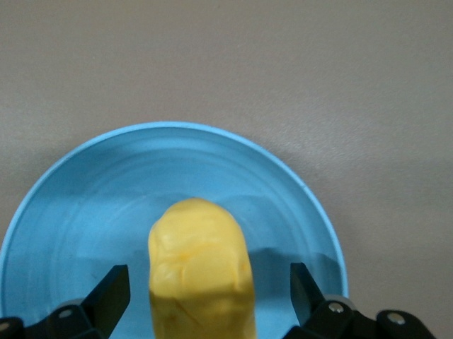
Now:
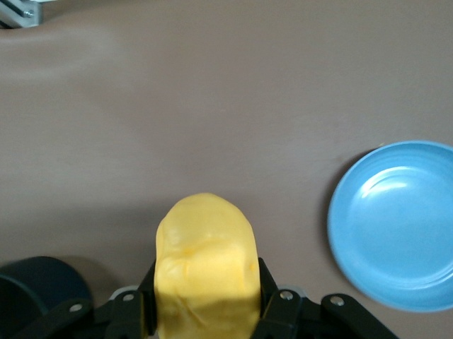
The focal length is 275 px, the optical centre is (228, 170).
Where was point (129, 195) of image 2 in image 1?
out of view
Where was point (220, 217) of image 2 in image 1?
moved
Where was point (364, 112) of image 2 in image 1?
[133, 54]
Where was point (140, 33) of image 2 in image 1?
out of view
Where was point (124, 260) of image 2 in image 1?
out of view
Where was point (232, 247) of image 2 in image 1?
moved
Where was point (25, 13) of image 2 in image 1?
out of view
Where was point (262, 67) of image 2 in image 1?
out of view
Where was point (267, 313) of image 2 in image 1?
on the gripper
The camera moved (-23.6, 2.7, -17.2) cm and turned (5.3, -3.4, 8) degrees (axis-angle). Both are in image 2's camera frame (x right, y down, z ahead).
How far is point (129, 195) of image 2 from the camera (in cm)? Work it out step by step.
Same point in image 1: out of view, so can't triangulate
Estimated depth ≈ 37.4 cm
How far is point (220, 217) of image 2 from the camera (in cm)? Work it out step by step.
Same point in image 1: it moved, so can't triangulate
Estimated depth ≈ 13.5 cm
